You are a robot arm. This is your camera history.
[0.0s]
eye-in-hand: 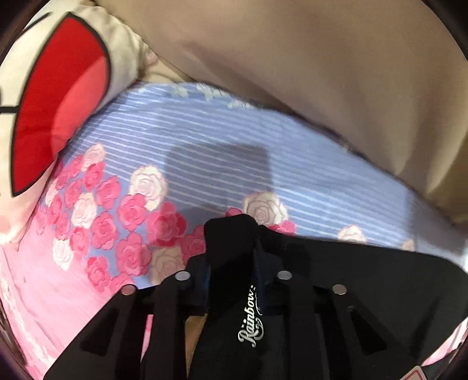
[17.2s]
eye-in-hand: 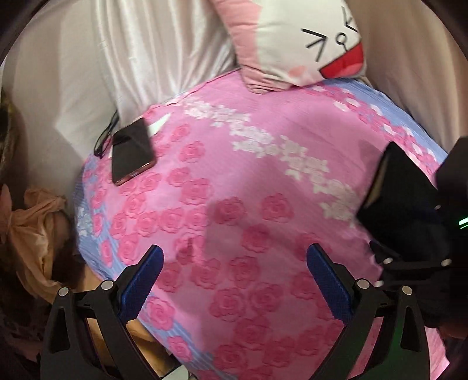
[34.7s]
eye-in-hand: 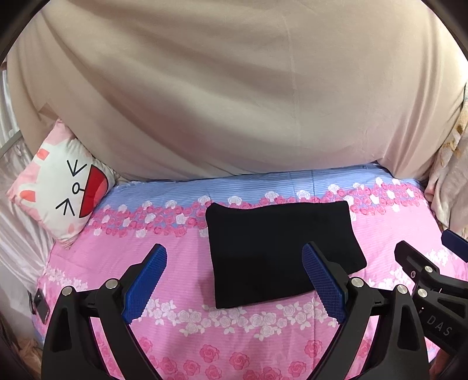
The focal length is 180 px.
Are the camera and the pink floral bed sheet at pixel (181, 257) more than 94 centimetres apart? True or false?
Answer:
false
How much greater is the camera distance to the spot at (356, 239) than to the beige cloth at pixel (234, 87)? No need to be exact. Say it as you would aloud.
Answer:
eight centimetres
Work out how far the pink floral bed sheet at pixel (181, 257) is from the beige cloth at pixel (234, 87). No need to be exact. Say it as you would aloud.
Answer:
forty centimetres
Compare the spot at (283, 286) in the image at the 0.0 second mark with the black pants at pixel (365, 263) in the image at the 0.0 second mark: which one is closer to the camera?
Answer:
the spot at (283, 286) in the image at the 0.0 second mark
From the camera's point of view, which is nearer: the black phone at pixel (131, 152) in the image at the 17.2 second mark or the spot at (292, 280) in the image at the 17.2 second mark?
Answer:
the spot at (292, 280) in the image at the 17.2 second mark
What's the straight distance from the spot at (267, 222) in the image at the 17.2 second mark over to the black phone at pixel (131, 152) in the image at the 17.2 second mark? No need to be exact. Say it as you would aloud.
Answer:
twenty-four centimetres
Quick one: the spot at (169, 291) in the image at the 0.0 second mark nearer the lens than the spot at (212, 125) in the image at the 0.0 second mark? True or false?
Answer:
true
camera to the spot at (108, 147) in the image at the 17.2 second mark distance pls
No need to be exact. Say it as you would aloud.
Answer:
thirty centimetres
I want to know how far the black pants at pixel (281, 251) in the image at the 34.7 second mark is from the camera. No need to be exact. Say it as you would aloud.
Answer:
thirty-eight centimetres
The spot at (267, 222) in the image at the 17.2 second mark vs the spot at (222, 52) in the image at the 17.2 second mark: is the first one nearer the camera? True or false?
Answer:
true
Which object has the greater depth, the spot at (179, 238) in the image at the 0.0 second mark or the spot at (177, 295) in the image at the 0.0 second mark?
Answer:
the spot at (179, 238) in the image at the 0.0 second mark
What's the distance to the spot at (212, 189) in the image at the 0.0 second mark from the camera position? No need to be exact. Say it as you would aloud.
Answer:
fifteen centimetres
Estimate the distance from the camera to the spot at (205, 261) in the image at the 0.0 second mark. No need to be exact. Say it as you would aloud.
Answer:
nine centimetres
